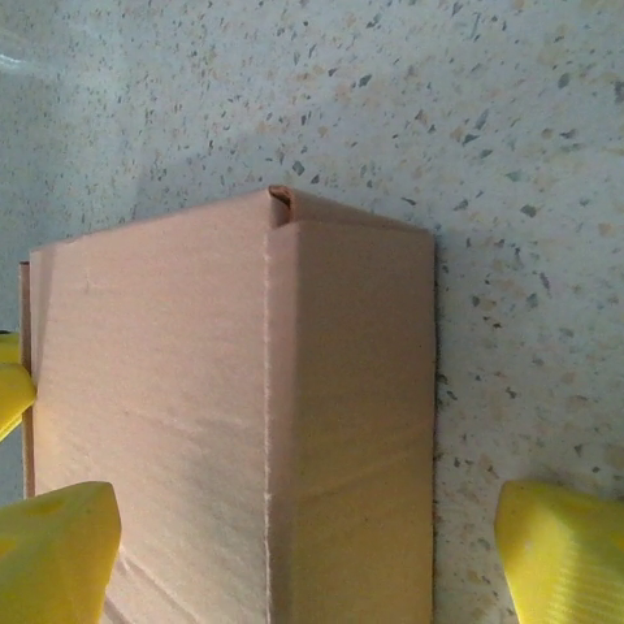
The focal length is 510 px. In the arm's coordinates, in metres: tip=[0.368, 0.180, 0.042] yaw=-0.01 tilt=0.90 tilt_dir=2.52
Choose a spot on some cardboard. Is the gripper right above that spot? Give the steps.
Cardboard: pixel (234, 350)
Going straight down, the gripper lands at: (305, 506)
Gap right in the picture: about -0.008 m
Gap up in the picture: about 0.029 m
Picture right, in the arm's axes = (cos(yaw), sin(yaw)) = (cos(-0.01), sin(-0.01)) = (1.000, -0.010)
Picture up, in the arm's axes = (-sin(yaw), cos(yaw)) = (0.010, 1.000)
Move = gap right * picture right + gap up * picture up = -0.008 * (1.000, -0.010) + 0.029 * (0.010, 1.000) = (-0.008, 0.029) m
Target = tip + move = (0.368, 0.180) + (-0.008, 0.029) = (0.360, 0.209) m
Length of the move = sqrt((-0.008)^2 + 0.029^2) = 0.030 m
Lined up (within 0.02 m)? 0.030 >= 0.02, so no
